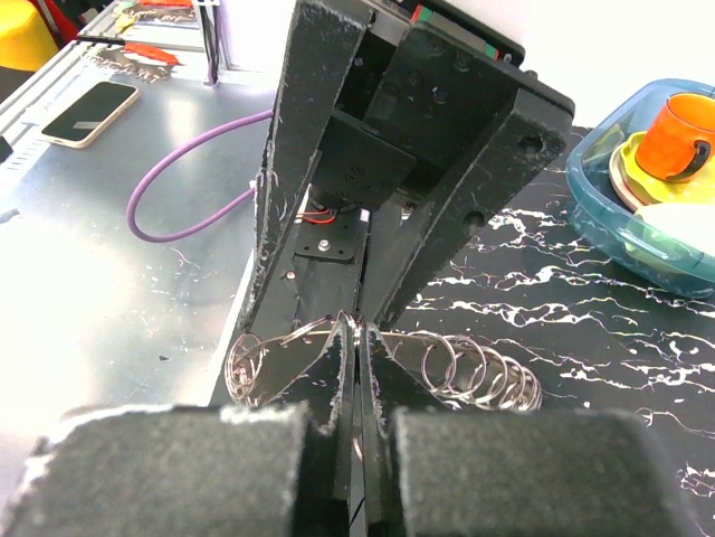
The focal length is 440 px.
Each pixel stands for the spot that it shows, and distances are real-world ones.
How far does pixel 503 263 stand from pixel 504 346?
0.112 m

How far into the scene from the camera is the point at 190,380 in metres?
0.416

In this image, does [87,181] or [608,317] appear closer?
[608,317]

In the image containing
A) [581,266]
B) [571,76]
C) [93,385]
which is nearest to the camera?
[93,385]

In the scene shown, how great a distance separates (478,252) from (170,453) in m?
0.524

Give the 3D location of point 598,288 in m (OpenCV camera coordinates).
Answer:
(0.275, 0.017, 0.506)

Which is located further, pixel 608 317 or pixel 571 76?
pixel 571 76

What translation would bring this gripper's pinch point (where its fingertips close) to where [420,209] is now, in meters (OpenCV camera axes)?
(0.026, -0.046, 0.034)

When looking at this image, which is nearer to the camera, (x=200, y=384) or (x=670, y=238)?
(x=200, y=384)

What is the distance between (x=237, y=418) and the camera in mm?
39

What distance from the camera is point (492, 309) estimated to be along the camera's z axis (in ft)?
1.581

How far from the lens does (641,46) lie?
25.13 inches

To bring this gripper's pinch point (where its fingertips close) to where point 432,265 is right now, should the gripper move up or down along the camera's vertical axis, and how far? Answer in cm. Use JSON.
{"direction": "up", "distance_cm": 2.2}

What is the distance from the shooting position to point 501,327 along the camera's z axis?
0.468 meters

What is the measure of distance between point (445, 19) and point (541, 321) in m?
0.399

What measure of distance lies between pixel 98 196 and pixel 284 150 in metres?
0.521

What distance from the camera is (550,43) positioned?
65.0 centimetres

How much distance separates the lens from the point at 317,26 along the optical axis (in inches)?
4.83

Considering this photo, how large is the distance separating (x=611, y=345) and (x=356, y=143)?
16.17 inches

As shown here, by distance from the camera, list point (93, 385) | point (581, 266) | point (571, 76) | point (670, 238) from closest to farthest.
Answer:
point (93, 385) < point (670, 238) < point (581, 266) < point (571, 76)

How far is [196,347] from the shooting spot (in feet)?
1.437

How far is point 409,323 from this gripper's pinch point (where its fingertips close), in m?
0.324

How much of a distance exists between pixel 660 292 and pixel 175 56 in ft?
2.757

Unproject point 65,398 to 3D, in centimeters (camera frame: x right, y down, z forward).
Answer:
(-27.4, 11.6, 40.0)

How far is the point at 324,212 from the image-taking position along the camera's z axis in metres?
0.549

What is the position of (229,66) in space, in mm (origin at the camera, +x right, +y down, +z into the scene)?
(-227, -354, 745)

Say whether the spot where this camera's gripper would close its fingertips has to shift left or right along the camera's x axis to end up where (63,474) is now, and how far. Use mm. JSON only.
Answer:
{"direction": "left", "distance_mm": 20}
